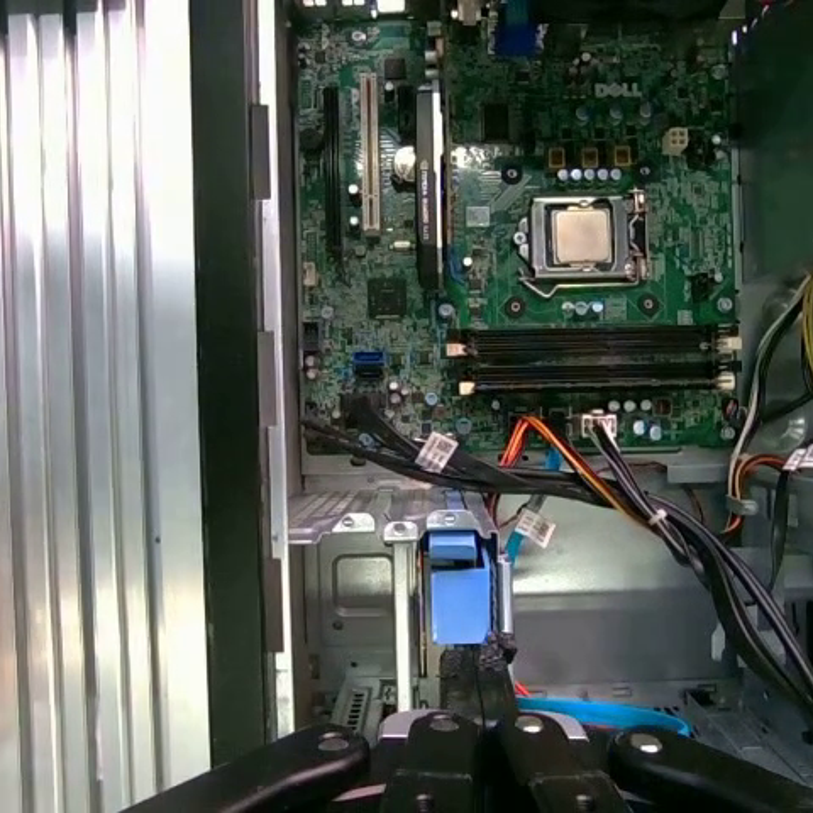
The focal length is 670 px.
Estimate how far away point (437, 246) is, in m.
0.304
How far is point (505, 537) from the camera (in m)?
0.336
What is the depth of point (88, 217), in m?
0.388
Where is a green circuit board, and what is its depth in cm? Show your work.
Pixel: (578, 114)
Edge pixels: (300, 237), (730, 233)
Span in pixels = √((730 - 300)² + (237 - 233)²) = 430 px
Actual span ≈ 24.1 cm
Depth = focal length · actual span / span in pixels = 670 · 24.1 / 430 = 37.6 cm
